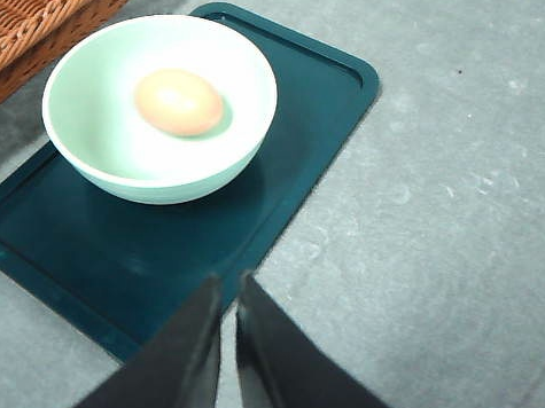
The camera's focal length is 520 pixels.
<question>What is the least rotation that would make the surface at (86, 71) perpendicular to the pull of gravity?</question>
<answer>Around 68 deg.</answer>
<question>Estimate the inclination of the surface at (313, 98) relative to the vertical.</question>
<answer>Around 89 deg.</answer>
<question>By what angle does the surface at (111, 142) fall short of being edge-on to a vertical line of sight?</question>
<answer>Around 56 deg.</answer>
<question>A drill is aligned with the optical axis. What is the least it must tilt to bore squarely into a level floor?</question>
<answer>Around 31 deg.</answer>
